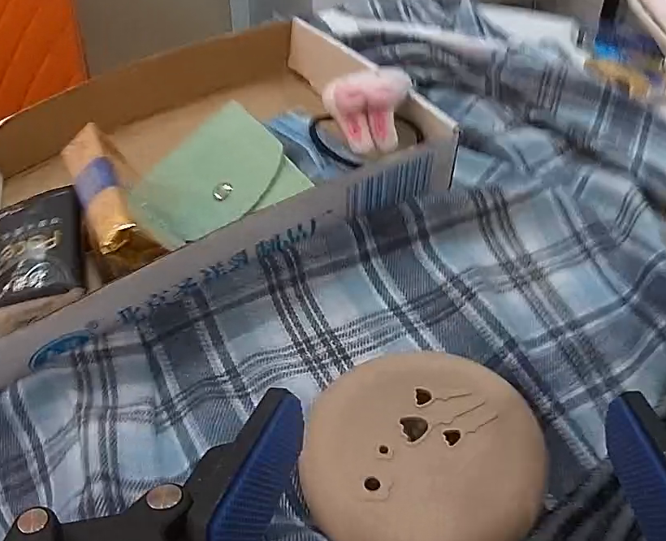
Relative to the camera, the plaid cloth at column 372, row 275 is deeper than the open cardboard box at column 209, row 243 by 0.033 meters.
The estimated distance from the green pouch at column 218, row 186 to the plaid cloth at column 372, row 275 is 0.085 meters.
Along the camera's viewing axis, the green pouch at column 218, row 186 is 0.233 meters out.
